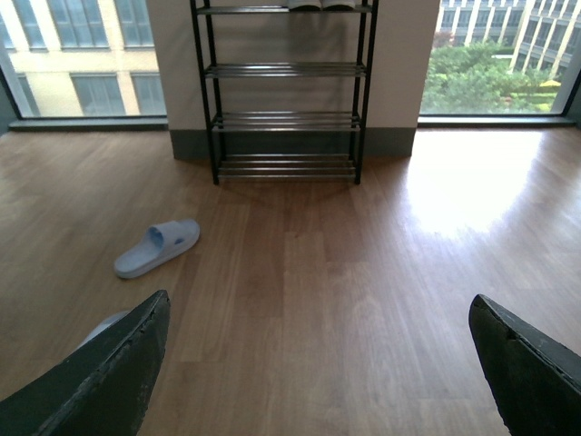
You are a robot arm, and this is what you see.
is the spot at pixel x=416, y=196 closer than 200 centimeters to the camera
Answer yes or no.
Yes.
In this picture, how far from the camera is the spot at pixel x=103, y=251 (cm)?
About 93.1 centimeters.
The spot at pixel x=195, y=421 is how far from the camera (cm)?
The camera is 57.4 centimeters from the spot at pixel x=195, y=421.
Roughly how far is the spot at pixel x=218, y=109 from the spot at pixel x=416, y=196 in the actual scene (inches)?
Around 28.9 inches, point to point.
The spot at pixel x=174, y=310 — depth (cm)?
The spot at pixel x=174, y=310 sits about 76.5 centimeters away.
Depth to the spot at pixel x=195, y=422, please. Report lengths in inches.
I'd say 22.6 inches.
